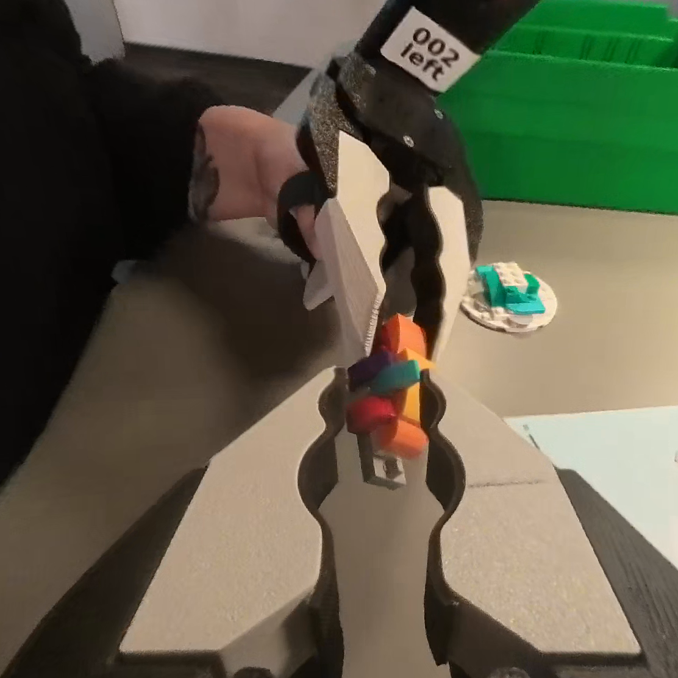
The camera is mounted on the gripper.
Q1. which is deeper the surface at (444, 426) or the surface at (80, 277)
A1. the surface at (80, 277)

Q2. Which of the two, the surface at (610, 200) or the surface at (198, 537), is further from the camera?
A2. the surface at (610, 200)

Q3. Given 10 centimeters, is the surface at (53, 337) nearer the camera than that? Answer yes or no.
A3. no

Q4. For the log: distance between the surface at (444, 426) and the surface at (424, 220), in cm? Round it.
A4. 14 centimeters

